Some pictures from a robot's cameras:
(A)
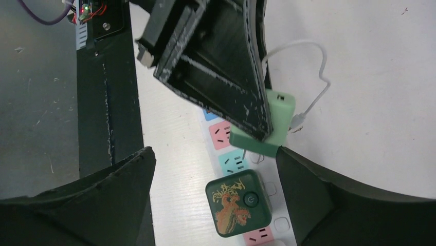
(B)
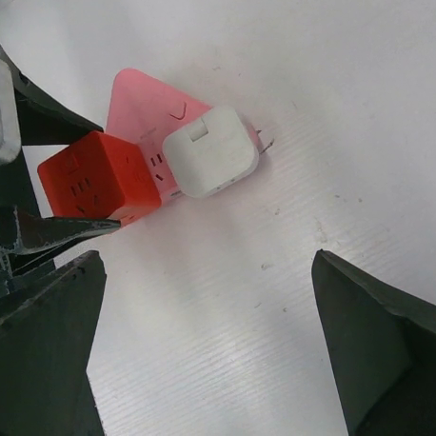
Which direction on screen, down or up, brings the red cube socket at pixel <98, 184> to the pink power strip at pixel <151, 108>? up
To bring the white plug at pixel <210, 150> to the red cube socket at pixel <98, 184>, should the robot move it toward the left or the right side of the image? left
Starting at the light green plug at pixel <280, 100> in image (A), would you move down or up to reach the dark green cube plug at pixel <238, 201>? down
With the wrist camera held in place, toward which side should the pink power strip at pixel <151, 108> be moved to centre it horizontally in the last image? right
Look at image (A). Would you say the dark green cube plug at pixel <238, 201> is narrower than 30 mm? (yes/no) no
